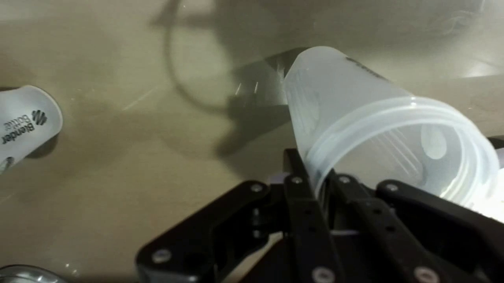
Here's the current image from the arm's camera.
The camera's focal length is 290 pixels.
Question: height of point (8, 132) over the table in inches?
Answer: 3.3

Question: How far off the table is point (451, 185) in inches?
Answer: 7.3

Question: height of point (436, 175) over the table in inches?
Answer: 7.0

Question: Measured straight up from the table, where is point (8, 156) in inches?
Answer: 3.7

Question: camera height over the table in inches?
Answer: 12.7

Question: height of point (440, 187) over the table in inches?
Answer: 7.2

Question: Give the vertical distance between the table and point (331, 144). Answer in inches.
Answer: 7.9

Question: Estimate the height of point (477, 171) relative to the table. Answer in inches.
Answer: 7.4

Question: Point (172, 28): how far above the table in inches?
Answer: 0.0

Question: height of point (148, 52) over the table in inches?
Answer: 0.0

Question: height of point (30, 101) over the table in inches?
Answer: 1.2

